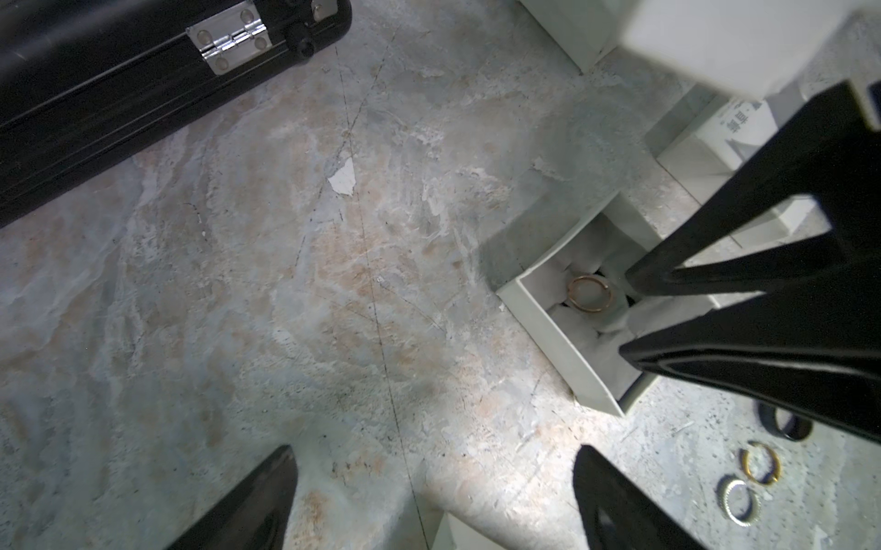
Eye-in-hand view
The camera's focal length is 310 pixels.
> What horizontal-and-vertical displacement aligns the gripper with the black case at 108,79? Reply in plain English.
0.141 metres to the left and 0.101 metres up, roughly.
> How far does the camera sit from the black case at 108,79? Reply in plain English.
The depth is 0.134 metres.
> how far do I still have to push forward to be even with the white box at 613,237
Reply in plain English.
The white box at 613,237 is 0.092 metres ahead.
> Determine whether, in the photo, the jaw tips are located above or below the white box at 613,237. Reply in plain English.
In the photo, the jaw tips are below the white box at 613,237.
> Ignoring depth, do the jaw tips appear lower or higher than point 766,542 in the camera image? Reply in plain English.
The jaw tips are higher in the camera image.
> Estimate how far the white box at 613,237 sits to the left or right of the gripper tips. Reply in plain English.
0.094 metres to the right.
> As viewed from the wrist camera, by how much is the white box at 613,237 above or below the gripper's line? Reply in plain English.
0.034 metres up.
